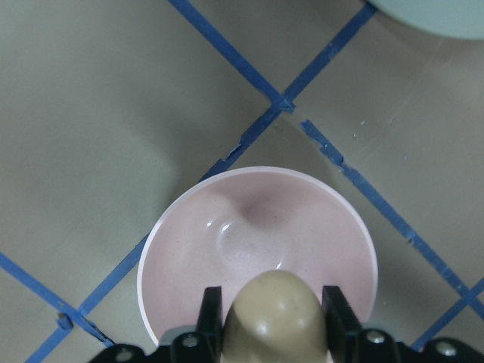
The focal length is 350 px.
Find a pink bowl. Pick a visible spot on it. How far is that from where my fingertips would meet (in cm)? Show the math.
Where the fingertips would meet: pixel (271, 308), depth ≈ 16.0 cm
Pink bowl: pixel (247, 222), depth ≈ 27.3 cm
Forward = object depth − fingertip depth = 27.3 − 16.0 = 11.3 cm
Right of the fingertips ≈ -1.0 cm
Down from the fingertips ≈ -2.6 cm
Total distance = √(forward² + right² + down²) = √(11.3² + (-1.0)² + (-2.6)²) = 11.6 cm
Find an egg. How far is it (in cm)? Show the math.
Location: (274, 321)
Edges: (227, 316), (324, 316)
Size in the image = 324 − 227 = 97 px
Physical size ≈ 4.0 cm
Distance = focal length × physical size / size in the image = 350 × 4.0 / 97 = 14.4 cm
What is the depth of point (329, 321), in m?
0.146
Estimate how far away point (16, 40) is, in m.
0.246
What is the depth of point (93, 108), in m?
0.258
